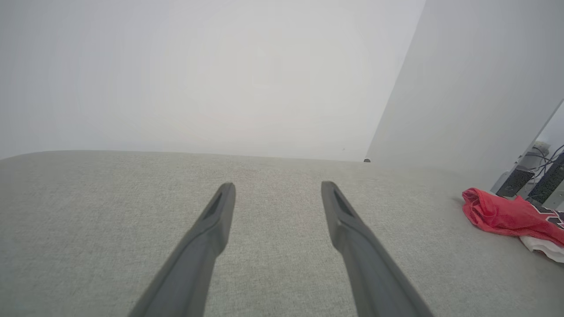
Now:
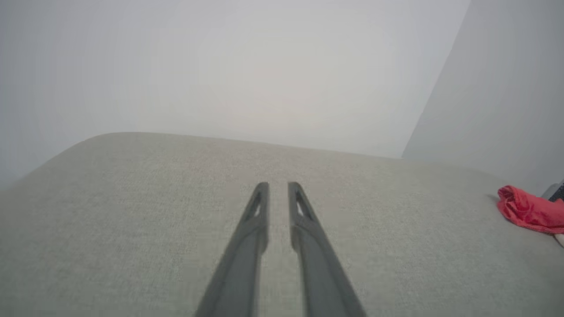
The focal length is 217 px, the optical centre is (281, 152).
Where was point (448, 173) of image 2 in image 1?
[413, 176]
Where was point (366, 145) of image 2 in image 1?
[331, 147]
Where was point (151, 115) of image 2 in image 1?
[82, 126]
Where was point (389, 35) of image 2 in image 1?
[348, 32]
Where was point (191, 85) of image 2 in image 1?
[128, 90]
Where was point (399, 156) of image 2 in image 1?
[364, 157]
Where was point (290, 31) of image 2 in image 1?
[241, 27]
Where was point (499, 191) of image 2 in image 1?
[464, 193]
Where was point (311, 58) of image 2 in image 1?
[267, 57]
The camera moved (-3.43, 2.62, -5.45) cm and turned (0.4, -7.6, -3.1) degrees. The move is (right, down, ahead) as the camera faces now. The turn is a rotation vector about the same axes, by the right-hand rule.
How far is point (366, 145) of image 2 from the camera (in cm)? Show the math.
Same point in image 1: (331, 147)
Lens distortion: small
Without the rotation = (331, 147) rotated by (-0.4, 7.6, 3.1) degrees = (363, 152)
Disparity in y = 152 - 145 = 7 px, too small to triangulate
Depth by eye ≈ 76.2 cm
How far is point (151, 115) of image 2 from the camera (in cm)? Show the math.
Same point in image 1: (82, 126)
Lens distortion: too large to triangulate
Depth by eye ≈ 66.2 cm
